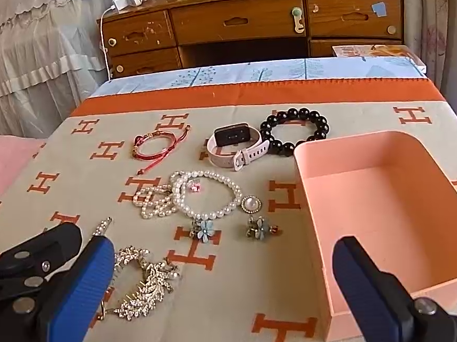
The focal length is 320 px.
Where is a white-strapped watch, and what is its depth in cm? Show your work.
Position in the image: (240, 133)
Opposite edges: (210, 160), (258, 130)
Size in the image = √((258 − 210)² + (160 − 130)²) = 57 px
Physical size ≈ 7.1 cm
Distance from the camera = focal length × physical size / size in the image = 320 × 7.1 / 57 = 39.9 cm
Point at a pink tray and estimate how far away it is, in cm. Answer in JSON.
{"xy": [377, 187], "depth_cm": 29.3}
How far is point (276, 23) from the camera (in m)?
1.031
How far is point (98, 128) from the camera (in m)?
0.515
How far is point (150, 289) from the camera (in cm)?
24.6
